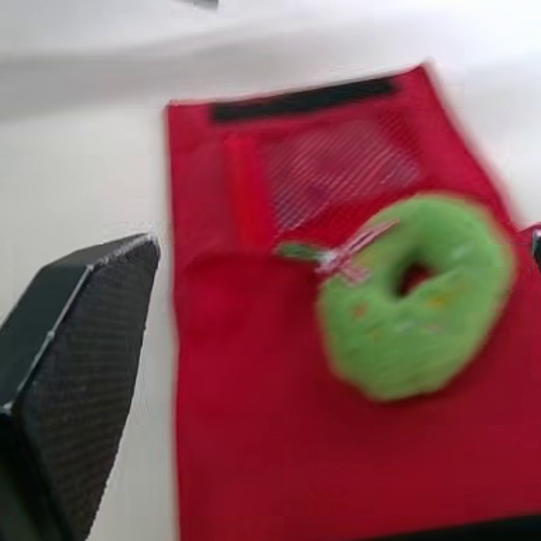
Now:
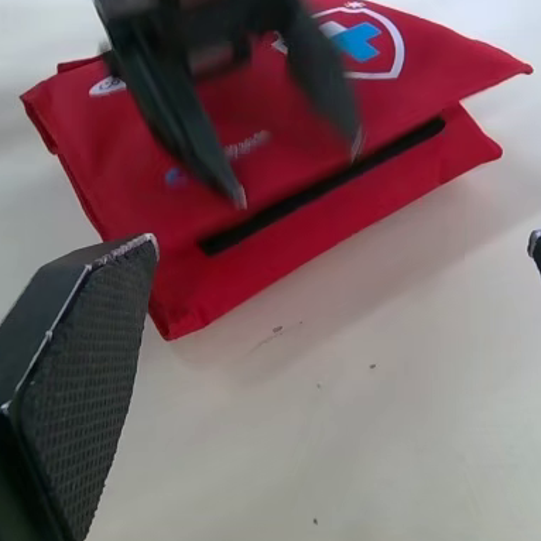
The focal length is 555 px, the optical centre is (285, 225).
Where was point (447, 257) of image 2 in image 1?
out of view
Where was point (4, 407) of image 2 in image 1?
on the gripper
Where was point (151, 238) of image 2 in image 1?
on the gripper
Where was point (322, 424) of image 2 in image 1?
out of view
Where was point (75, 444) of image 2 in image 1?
on the gripper
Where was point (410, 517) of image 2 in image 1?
out of view
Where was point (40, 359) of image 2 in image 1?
on the gripper
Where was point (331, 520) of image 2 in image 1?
out of view
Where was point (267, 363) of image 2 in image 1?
out of view
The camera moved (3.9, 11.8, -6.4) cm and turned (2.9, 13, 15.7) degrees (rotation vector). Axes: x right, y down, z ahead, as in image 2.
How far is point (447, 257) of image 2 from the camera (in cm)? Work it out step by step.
In image 1: out of view, so can't triangulate
Depth by eye ≈ 23.2 cm
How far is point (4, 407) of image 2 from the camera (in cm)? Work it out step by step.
In image 1: it moves with the camera, so can't triangulate
Depth by eye ≈ 5.6 cm
